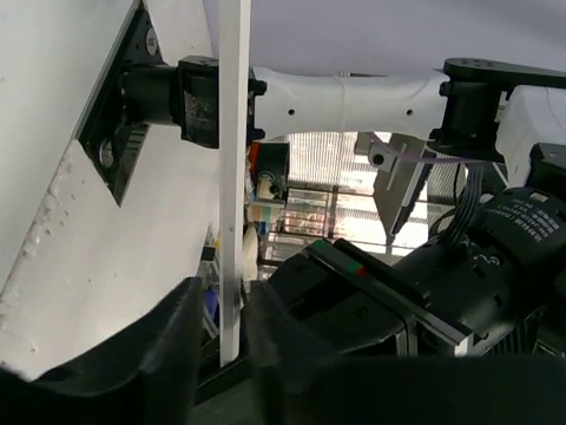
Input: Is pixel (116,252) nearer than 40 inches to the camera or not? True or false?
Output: True
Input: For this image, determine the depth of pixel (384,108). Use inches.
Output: 17.8 inches
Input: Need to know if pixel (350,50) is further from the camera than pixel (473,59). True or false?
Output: True
